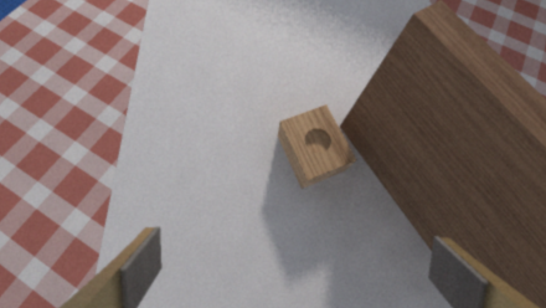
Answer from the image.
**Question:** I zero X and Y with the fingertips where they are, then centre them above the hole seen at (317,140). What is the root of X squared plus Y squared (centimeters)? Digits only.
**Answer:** 10.7

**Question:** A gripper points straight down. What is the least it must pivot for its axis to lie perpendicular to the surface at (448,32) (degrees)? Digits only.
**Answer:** 0

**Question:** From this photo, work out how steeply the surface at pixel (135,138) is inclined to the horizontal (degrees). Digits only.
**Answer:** 0

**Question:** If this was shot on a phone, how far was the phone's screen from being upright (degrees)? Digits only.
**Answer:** 72

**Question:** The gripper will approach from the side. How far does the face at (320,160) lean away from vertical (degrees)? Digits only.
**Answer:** 90

